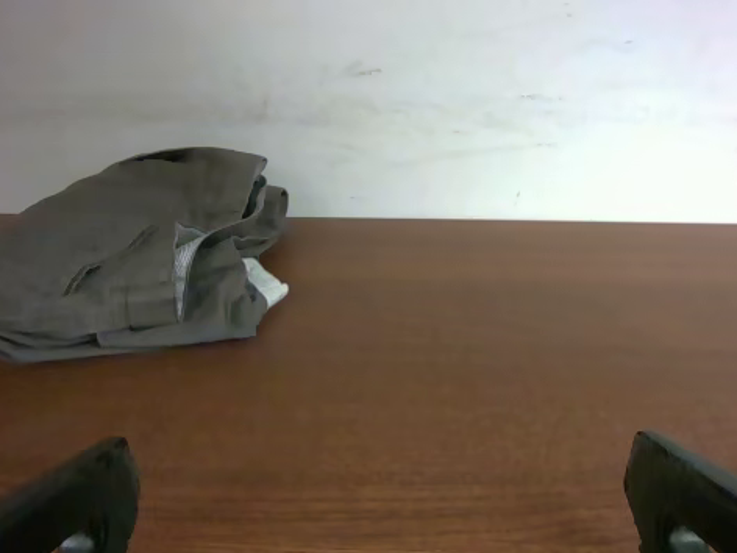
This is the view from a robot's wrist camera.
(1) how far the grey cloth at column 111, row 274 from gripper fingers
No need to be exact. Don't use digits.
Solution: Thirty-eight centimetres
